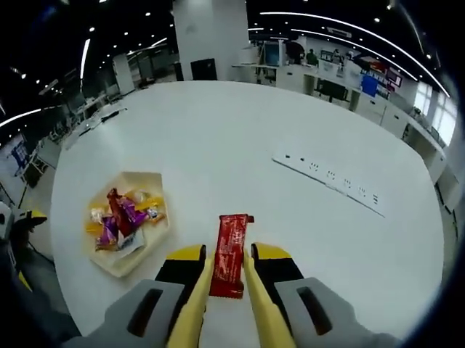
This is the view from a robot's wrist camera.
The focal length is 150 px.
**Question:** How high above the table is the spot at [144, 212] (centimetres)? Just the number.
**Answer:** 1.8

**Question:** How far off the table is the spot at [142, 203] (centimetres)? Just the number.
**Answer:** 2.7

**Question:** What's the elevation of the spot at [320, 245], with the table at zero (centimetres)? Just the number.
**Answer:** 0.0

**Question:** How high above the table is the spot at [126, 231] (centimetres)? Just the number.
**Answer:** 1.9

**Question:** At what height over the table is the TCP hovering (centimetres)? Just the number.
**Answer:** 8.0

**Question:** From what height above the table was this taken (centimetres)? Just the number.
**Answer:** 21.2

